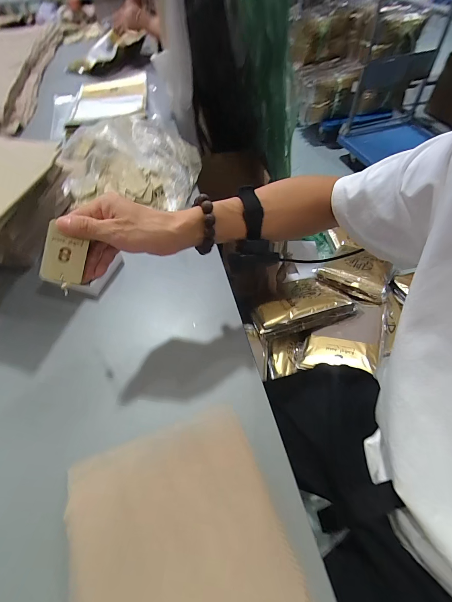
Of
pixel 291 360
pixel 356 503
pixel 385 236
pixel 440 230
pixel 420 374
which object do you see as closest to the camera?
pixel 440 230

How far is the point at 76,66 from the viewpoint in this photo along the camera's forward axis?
1151mm

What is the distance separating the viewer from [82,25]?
153.3 centimetres

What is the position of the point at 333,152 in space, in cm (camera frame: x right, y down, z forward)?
(78.1, -108.2, 204.1)

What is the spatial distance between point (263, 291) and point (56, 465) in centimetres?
86.3

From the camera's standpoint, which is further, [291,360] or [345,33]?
[345,33]

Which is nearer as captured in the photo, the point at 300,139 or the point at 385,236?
the point at 385,236

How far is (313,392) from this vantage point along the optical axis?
48.9 centimetres

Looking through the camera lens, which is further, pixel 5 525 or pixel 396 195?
pixel 5 525

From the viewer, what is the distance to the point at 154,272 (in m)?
0.50

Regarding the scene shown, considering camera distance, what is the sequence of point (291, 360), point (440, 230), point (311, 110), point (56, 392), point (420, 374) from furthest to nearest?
point (311, 110)
point (291, 360)
point (56, 392)
point (420, 374)
point (440, 230)

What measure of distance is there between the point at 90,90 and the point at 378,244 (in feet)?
3.99

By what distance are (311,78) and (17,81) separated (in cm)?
178.7

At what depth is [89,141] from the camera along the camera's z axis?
2.018 feet

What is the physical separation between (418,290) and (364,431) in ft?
0.85

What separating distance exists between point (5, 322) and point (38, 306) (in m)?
0.05

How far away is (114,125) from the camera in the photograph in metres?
0.61

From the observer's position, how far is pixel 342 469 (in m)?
0.39

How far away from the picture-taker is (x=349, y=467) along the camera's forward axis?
0.39m

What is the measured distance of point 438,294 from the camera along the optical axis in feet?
0.82

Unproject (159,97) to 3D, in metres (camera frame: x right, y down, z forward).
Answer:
(-0.218, -0.662, 0.911)

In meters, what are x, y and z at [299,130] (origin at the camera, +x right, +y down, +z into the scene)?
(0.547, -1.263, 2.077)

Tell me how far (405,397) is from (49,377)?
457mm
